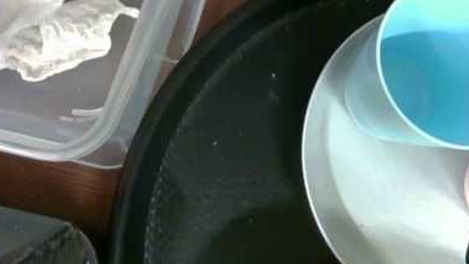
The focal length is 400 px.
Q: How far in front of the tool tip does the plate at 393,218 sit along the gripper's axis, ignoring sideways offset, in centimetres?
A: about 11.7 centimetres
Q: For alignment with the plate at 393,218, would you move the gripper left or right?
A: right
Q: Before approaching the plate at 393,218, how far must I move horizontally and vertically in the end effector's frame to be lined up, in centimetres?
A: right: 7.1 centimetres, then down: 9.9 centimetres
